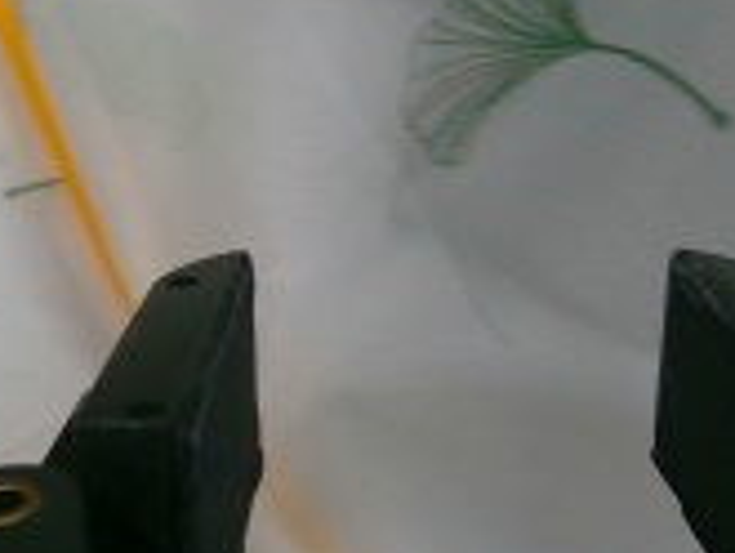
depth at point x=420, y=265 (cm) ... 20.1
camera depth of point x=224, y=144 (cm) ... 20.6
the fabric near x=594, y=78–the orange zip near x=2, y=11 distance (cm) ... 13.6
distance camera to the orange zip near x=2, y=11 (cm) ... 21.2
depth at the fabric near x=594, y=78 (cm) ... 22.8
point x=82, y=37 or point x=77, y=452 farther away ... point x=82, y=37
